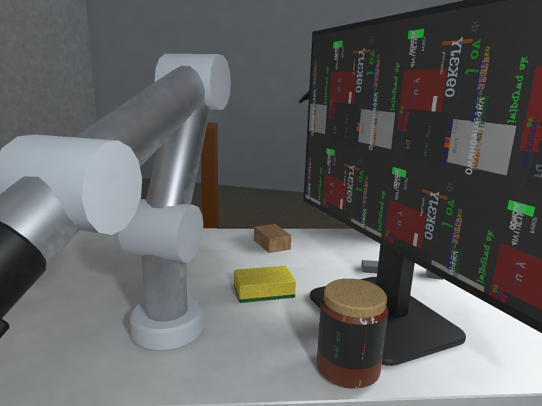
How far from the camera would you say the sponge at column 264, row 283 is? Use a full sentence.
Along the camera's viewing axis, the sponge at column 264, row 283 is 700 mm out.
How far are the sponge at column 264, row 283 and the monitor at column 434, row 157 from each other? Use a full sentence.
The estimated distance from the monitor at column 434, row 157 to the sponge at column 264, row 283 is 347 mm.
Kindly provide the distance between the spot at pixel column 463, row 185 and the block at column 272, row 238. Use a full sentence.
Going straight from the spot at pixel column 463, row 185 to the block at column 272, row 238 covers 481 mm.
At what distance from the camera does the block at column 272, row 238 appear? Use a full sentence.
The z-distance from the camera to the block at column 272, row 238 is 902 mm.
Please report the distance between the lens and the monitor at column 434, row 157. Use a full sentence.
Along the camera's viewing axis, the monitor at column 434, row 157 is 531 mm out.
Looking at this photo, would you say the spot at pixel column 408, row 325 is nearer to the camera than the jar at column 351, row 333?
No
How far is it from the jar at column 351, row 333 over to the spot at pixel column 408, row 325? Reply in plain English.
Straight-line distance, the jar at column 351, row 333 to the spot at pixel column 408, row 325: 195 mm.
